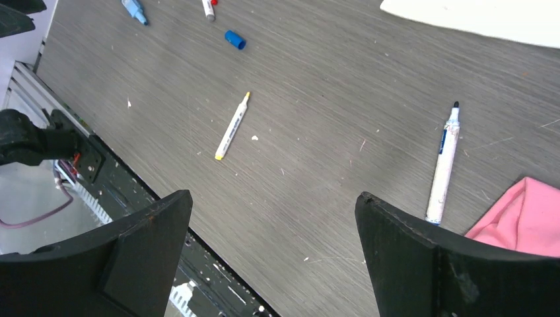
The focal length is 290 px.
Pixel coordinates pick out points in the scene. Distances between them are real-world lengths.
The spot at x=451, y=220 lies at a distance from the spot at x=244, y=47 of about 35 cm.
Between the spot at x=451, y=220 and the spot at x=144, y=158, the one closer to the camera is the spot at x=451, y=220.
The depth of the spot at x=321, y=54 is 37 cm.
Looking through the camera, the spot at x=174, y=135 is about 49 cm away.
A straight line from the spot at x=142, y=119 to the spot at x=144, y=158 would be 7 cm long.
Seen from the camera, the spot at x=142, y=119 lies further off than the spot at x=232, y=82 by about 9 cm.
